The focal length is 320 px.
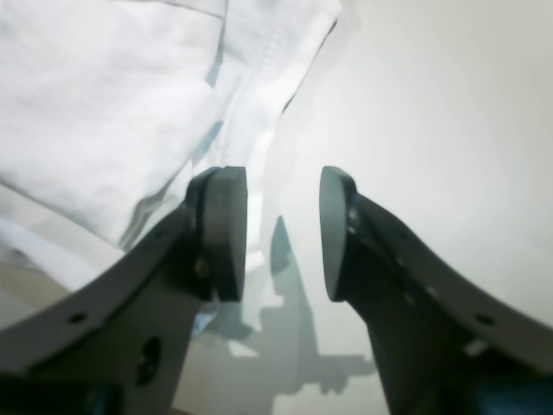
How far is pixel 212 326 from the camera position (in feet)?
0.652

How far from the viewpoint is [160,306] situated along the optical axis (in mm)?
73

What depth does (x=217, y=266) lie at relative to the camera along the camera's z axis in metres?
0.091

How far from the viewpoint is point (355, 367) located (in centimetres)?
20.5

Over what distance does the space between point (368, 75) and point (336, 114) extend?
32 millimetres

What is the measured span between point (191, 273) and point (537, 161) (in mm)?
237

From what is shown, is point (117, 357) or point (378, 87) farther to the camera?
point (378, 87)

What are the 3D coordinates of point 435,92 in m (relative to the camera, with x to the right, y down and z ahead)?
(0.103, -0.074, 0.195)

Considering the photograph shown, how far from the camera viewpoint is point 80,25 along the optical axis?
182 millimetres

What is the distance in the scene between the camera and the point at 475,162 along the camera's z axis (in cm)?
20.0

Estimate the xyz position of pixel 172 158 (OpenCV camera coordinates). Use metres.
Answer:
(-0.058, -0.028, 0.182)

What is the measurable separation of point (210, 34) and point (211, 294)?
0.154m

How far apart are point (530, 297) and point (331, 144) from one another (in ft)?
0.587

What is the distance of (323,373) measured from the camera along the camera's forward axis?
0.671ft

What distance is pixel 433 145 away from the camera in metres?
0.198

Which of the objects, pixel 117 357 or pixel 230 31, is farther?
pixel 230 31

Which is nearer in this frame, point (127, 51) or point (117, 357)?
point (117, 357)

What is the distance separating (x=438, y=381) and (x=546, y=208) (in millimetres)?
221

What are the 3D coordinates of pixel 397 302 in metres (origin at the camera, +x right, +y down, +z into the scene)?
(0.026, 0.020, 0.066)

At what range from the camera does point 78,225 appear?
18.9 centimetres

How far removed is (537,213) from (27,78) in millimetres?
326
